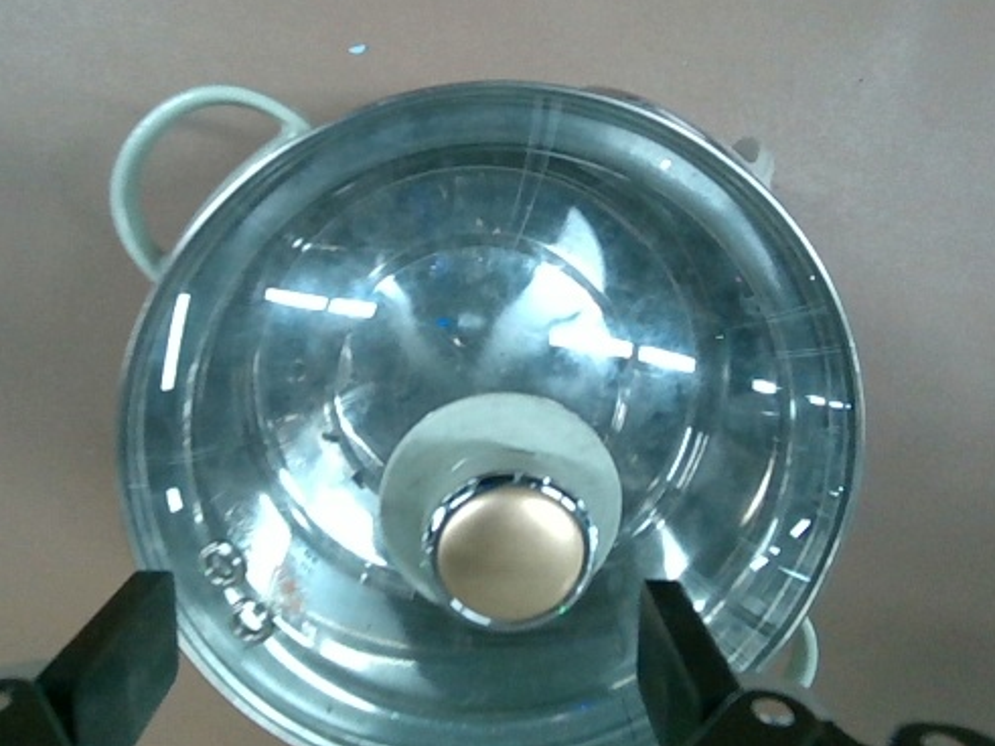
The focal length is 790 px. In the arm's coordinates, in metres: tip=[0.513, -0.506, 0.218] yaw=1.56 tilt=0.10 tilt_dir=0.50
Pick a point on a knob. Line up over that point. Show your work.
Knob: pixel (511, 550)
Spot straight below the gripper: (411, 527)
Offset right in the picture ≈ 0.025 m
Offset up in the picture ≈ 0.000 m
Picture right, in the arm's axes = (cos(yaw), sin(yaw)) = (cos(1.56), sin(1.56)) = (0.011, 1.000)
Picture up, in the arm's axes = (-sin(yaw), cos(yaw)) = (-1.000, 0.011)
Move = offset right * picture right + offset up * picture up = 0.025 * (0.011, 1.000) + 0.000 * (-1.000, 0.011) = (0.000, 0.025) m
Target = tip + move = (0.513, -0.506) + (0.000, 0.025) = (0.513, -0.481) m
Distance to move = sqrt(0.000^2 + 0.025^2) = 0.025 m
Lined up to begin with (within 0.02 m)? 0.025 >= 0.02, so no
